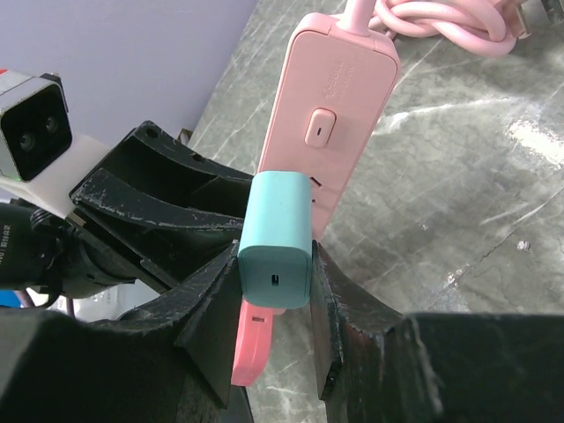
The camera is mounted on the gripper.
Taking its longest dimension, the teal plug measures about 57 millimetres.
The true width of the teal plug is 26 millimetres.
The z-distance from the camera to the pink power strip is 135 millimetres.
